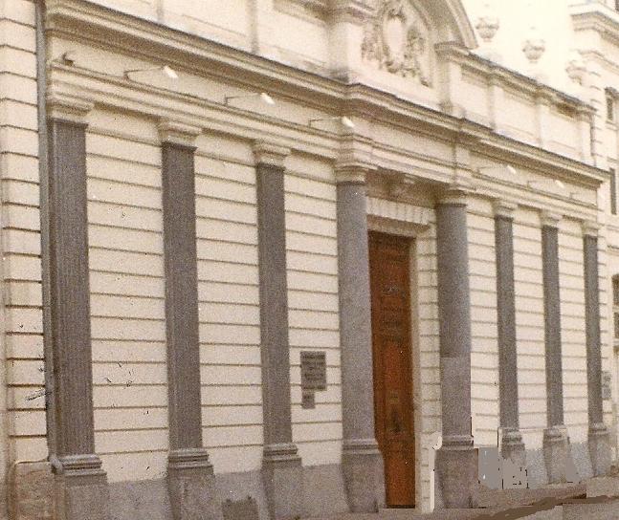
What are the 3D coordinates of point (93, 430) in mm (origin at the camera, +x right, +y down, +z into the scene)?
(-2604, 2057, 20906)

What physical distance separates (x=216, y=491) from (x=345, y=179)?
19.7 ft

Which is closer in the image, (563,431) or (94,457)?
(94,457)

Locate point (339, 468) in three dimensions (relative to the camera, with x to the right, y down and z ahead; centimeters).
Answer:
(45, 316, 2620)

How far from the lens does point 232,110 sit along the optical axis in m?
23.9

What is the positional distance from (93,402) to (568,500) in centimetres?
1172

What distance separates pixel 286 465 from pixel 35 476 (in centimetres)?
562

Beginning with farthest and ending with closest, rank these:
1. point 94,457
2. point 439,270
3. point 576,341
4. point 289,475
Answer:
point 576,341
point 439,270
point 289,475
point 94,457

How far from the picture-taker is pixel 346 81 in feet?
87.0

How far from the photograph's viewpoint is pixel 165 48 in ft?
73.2

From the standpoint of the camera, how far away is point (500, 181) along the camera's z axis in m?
33.0

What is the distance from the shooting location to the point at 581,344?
122ft

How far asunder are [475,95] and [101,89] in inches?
475

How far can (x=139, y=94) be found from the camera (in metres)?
22.0

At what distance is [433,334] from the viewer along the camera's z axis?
99.2 ft

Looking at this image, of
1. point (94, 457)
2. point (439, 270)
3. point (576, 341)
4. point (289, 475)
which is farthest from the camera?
point (576, 341)

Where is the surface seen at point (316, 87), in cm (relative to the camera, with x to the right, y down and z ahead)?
(10, -255, 2564)

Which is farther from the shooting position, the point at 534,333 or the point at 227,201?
the point at 534,333

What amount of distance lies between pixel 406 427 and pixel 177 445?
25.4 ft

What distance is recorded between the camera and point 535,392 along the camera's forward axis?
34625 millimetres

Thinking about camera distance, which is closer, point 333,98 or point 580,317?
point 333,98

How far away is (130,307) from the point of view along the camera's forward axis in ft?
71.6

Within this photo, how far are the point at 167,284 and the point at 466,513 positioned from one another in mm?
7624
